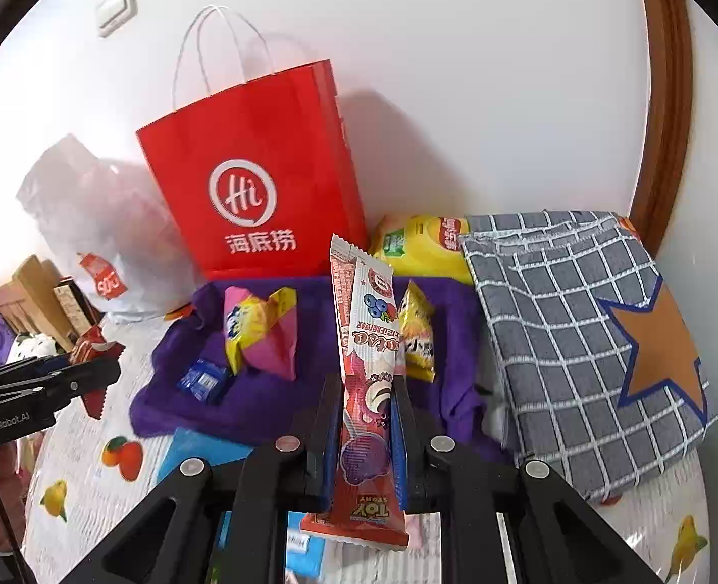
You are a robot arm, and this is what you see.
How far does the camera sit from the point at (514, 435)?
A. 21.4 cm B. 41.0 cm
A
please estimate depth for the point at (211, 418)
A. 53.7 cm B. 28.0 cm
B
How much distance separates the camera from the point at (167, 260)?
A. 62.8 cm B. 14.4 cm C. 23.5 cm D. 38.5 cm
D
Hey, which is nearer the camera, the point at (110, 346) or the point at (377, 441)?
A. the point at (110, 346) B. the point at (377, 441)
B
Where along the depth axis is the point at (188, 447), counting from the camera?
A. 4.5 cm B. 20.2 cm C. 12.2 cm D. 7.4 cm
B
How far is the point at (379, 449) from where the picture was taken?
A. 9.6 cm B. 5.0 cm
A
